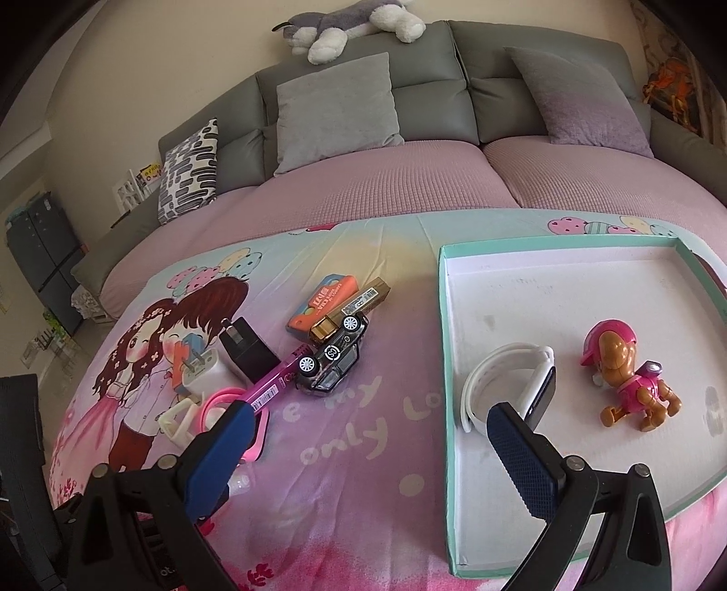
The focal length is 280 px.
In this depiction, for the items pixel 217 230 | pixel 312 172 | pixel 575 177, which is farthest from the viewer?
pixel 312 172

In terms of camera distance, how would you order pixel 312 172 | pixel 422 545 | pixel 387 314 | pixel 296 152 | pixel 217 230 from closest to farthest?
pixel 422 545, pixel 387 314, pixel 217 230, pixel 312 172, pixel 296 152

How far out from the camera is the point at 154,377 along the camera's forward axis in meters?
0.264

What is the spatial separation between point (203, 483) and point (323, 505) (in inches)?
4.04

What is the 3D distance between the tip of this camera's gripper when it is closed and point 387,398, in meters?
0.057

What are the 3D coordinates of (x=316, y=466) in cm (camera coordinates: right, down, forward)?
(-3.4, 9.3, 16.1)

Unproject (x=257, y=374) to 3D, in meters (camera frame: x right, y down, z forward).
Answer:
(-0.084, 0.040, 0.199)

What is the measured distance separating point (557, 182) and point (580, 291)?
0.308m

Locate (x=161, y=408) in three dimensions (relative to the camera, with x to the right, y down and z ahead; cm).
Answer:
(-22.0, 9.2, 22.6)

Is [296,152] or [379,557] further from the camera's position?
[296,152]

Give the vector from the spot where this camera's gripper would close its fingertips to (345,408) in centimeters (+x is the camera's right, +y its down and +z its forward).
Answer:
(-1.7, 2.4, 5.7)

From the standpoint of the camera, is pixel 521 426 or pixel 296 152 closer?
pixel 521 426

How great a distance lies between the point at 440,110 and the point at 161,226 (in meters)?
1.302

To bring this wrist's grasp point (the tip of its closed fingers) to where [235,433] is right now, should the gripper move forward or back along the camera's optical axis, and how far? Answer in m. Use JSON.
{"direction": "back", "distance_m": 0.042}

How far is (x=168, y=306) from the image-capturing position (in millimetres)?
350

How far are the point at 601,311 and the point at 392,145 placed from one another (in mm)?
699

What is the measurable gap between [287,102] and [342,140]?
28.6 centimetres

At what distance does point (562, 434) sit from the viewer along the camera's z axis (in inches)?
4.91

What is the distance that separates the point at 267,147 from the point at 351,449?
3.674 ft

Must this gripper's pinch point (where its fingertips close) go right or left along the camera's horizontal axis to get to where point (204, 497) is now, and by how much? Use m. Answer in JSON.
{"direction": "left", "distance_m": 0.051}

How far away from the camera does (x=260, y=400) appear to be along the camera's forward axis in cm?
17.9

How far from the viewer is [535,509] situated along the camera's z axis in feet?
0.202

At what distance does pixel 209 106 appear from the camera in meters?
0.855

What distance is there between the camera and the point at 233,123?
0.855m

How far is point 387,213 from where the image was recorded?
408 millimetres

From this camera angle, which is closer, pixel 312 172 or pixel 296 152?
pixel 312 172

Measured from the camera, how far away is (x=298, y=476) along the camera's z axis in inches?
6.22
